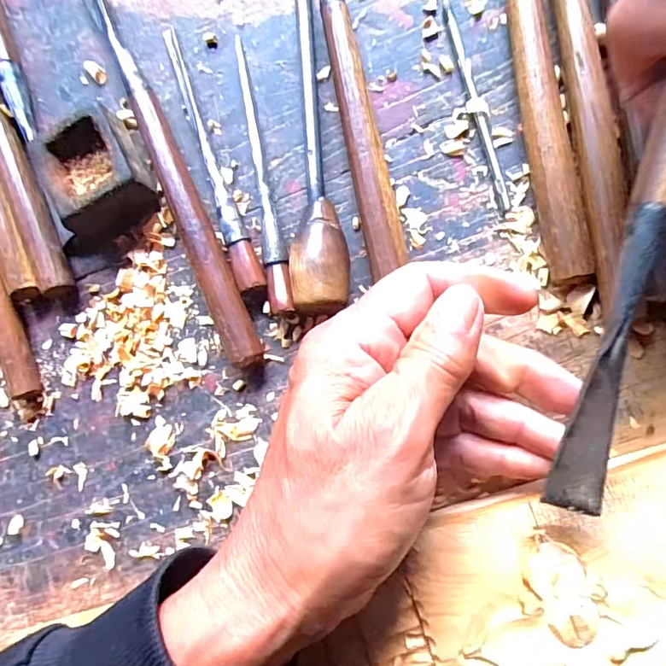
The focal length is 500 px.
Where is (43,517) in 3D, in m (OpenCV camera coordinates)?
(-0.155, 0.099, 0.266)

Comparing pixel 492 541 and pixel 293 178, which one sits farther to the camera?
pixel 293 178

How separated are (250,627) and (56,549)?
0.547 feet

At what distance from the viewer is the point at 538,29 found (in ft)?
0.739

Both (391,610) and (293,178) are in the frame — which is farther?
(293,178)

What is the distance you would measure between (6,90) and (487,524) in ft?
1.074

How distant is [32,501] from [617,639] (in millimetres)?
284

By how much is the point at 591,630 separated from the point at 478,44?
0.262 meters

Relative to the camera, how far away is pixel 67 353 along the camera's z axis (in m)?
0.269

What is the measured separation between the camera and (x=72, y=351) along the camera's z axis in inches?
10.55

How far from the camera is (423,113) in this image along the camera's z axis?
0.805 feet

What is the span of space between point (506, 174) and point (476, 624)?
0.648ft

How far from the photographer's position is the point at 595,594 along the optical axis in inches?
7.66

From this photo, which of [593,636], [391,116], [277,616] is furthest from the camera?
[391,116]

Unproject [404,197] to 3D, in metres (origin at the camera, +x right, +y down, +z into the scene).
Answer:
(0.035, -0.066, 0.244)

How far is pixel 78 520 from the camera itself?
0.861 feet

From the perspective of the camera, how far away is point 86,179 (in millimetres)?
256

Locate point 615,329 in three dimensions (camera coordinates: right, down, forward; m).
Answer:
(0.092, -0.001, 0.162)

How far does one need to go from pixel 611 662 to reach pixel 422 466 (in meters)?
0.125

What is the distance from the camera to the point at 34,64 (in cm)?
27.8

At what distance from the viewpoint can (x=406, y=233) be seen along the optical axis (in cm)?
24.2

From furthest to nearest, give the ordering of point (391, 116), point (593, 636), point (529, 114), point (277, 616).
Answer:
point (391, 116) → point (529, 114) → point (593, 636) → point (277, 616)
